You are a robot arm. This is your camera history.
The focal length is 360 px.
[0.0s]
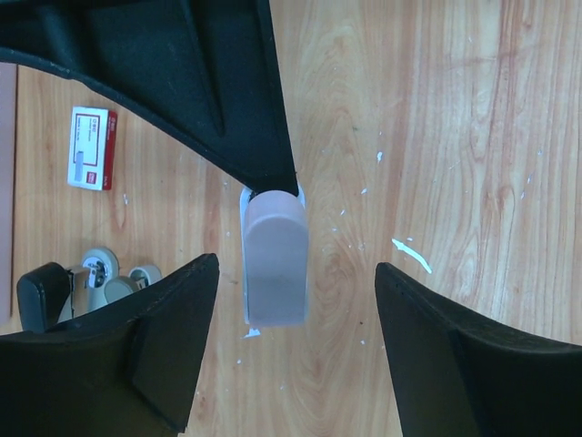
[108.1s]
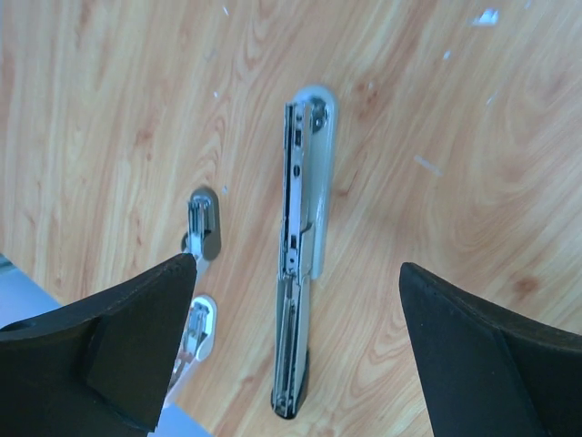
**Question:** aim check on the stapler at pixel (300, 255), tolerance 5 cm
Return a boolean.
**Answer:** False

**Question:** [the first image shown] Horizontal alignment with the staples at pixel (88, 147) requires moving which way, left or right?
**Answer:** Left.

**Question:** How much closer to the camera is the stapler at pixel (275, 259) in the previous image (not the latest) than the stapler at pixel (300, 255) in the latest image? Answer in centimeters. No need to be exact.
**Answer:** 15 cm.

